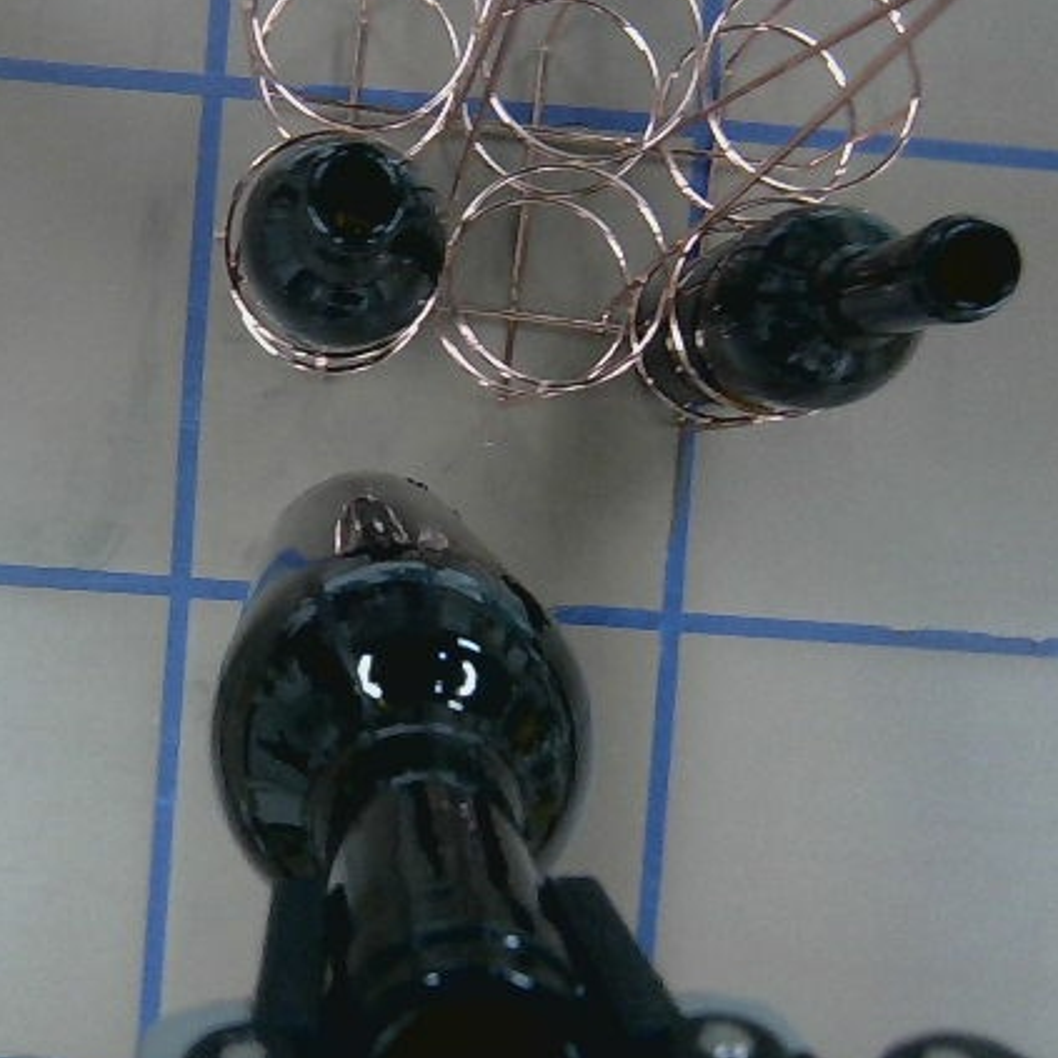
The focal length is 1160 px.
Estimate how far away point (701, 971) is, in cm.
56.5
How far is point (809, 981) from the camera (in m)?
0.567
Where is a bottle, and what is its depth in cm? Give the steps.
Position in the image: (811, 308)
Endpoints: (781, 213), (869, 390)
Span in the image = √((869 - 781)² + (390 - 213)²) = 198 px
Physical span ≈ 6.8 cm
Depth = focal length · physical span / span in the image = 1160 · 6.8 / 198 = 39.8 cm
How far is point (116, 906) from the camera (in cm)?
55.4
